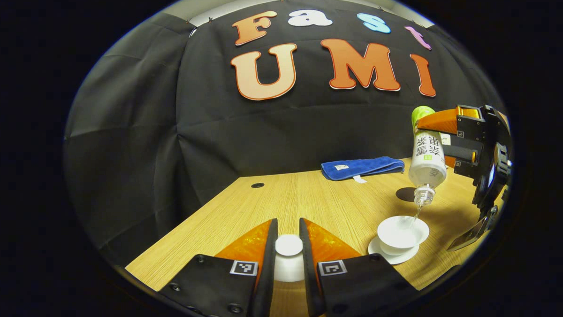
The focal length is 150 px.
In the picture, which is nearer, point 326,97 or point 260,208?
point 260,208

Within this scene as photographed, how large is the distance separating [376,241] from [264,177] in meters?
0.562

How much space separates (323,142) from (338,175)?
17.8 cm

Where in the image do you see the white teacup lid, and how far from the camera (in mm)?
(288,246), 98 mm

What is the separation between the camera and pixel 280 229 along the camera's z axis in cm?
28.1

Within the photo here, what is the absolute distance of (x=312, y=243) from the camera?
0.096m

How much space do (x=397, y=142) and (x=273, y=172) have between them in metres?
0.614

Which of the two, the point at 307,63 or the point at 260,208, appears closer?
the point at 260,208

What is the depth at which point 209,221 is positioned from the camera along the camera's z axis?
0.319m

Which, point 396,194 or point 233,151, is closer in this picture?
point 396,194

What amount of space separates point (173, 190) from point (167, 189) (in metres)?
0.039

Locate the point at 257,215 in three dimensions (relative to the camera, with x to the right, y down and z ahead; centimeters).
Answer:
(-6.2, 16.3, 35.1)

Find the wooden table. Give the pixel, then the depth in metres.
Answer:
(314, 198), 0.420 metres

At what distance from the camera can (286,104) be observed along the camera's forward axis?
1.939 feet

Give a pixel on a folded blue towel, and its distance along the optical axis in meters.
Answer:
(362, 168), 0.534 meters

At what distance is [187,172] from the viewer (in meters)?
0.653

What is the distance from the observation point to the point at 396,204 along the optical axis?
27.7 cm

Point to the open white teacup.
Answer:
(402,230)

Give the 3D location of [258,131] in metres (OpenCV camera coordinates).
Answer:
(-0.101, -0.133, 0.646)

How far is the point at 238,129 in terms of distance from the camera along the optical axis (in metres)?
0.646

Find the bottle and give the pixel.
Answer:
(427,158)

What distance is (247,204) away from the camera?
0.413 metres

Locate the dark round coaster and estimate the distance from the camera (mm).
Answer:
(406, 194), 302 mm
